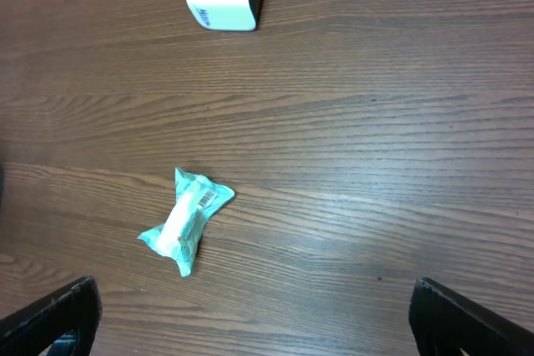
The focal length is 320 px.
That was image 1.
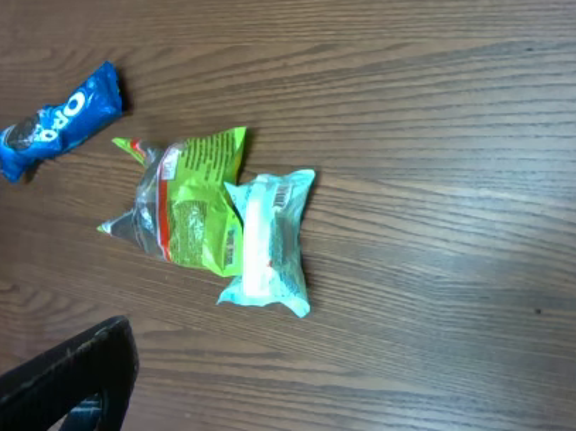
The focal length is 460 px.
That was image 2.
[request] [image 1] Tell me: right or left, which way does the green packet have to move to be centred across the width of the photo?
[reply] right
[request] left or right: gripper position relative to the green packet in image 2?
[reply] right
